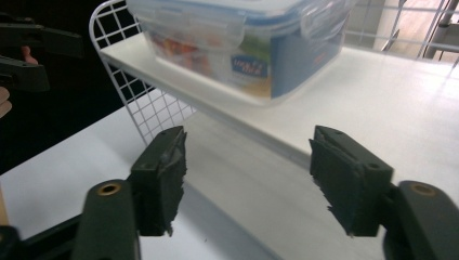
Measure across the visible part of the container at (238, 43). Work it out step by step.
True span ≈ 18.3 cm
Opposite edges: (155, 51), (339, 51)
Apparent span = 339 - 155 = 184 px
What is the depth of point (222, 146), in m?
0.414
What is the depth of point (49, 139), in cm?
112.9
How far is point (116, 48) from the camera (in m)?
0.316
